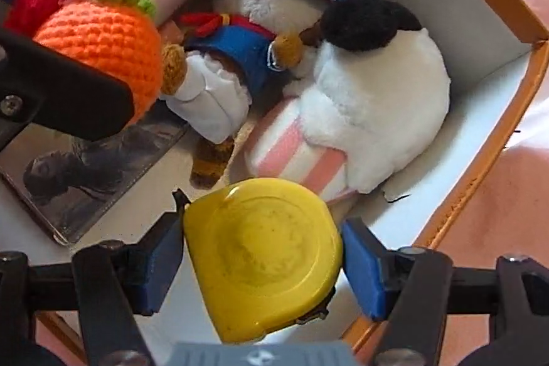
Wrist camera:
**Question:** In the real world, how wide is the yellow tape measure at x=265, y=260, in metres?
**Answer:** 0.044 metres

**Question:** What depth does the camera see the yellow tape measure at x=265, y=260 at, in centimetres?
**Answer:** 13.2 centimetres

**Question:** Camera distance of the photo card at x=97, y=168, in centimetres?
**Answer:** 21.9 centimetres

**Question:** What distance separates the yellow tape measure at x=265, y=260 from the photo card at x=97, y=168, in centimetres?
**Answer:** 12.1 centimetres

